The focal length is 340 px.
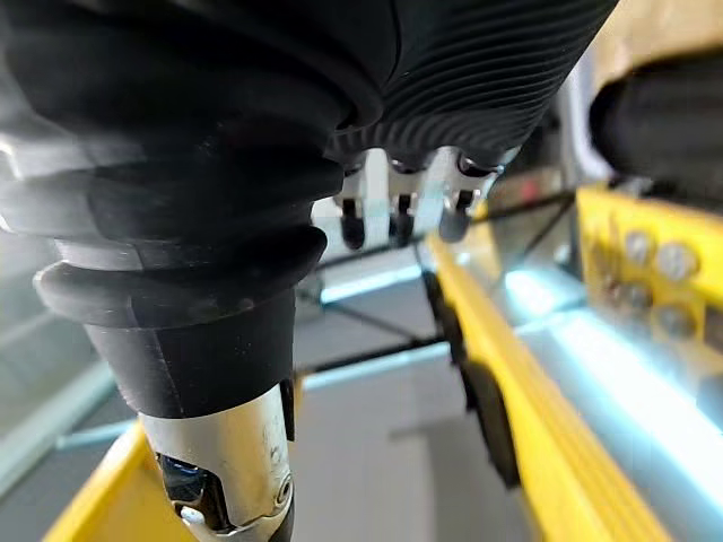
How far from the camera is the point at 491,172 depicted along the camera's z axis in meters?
0.131

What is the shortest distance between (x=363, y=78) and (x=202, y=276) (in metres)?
0.041

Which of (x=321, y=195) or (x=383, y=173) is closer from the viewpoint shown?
(x=321, y=195)

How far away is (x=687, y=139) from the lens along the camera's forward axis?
266 millimetres

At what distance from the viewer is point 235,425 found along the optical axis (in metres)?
0.073

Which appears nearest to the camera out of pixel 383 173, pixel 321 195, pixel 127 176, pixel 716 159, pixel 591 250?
pixel 127 176

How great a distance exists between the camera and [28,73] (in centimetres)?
3.5

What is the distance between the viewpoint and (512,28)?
0.201 feet

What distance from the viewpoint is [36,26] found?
0.104 ft

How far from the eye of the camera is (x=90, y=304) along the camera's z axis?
0.052 m

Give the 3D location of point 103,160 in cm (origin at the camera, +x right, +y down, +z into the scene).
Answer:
(-3.3, -1.6, 4.4)

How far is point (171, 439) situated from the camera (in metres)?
0.071

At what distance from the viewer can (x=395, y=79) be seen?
0.066 meters

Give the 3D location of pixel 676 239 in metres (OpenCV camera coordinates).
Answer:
(0.669, -0.096, 0.693)

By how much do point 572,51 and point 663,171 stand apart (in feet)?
1.106

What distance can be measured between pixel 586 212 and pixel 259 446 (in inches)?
46.07

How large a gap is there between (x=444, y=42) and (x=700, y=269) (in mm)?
885

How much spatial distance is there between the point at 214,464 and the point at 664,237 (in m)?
0.966

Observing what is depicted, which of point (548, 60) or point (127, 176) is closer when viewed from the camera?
point (127, 176)

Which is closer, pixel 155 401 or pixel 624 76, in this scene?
pixel 155 401

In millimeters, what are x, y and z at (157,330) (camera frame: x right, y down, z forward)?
(-32, 7, 56)

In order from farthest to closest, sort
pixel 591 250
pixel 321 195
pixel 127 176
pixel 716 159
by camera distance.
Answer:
pixel 591 250 → pixel 716 159 → pixel 321 195 → pixel 127 176
